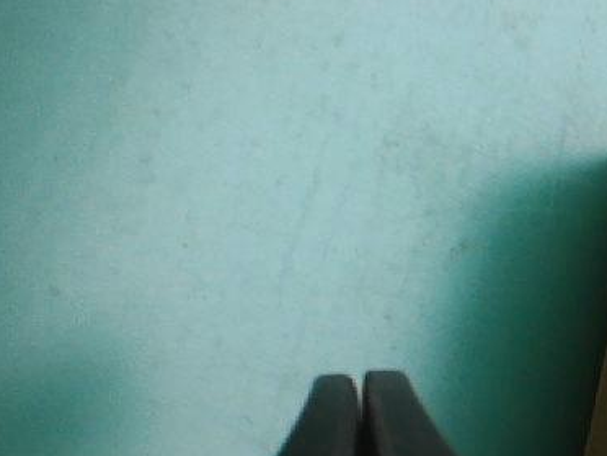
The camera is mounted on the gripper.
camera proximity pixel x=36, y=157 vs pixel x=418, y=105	pixel x=36, y=157
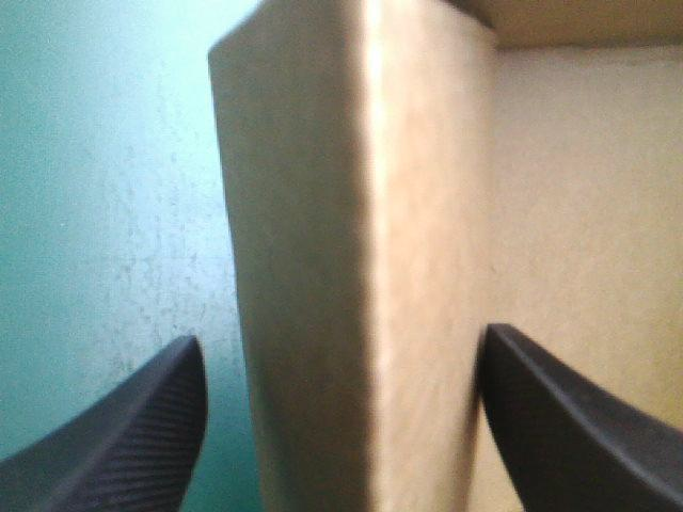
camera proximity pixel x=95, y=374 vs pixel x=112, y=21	pixel x=95, y=374
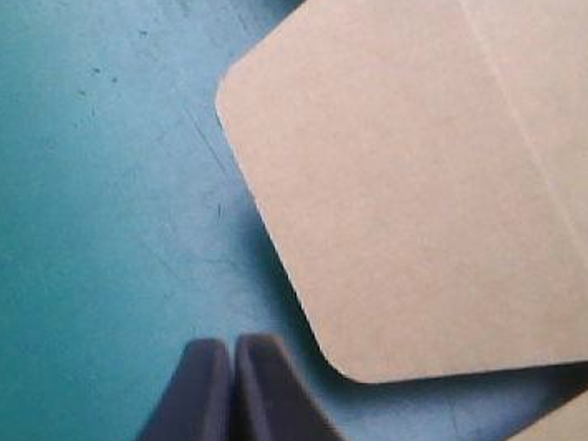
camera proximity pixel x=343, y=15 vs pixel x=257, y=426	pixel x=257, y=426
